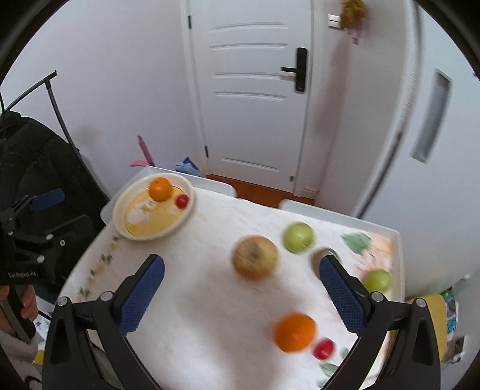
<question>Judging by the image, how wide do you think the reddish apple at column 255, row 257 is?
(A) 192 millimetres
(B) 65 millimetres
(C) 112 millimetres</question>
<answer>B</answer>
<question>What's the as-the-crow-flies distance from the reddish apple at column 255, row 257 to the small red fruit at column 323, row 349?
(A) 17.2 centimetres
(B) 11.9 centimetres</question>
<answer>A</answer>
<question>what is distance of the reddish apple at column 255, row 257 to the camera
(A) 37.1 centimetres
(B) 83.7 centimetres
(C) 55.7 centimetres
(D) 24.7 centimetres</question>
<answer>D</answer>
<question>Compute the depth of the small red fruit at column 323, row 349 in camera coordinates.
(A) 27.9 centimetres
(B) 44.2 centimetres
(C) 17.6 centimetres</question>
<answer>C</answer>
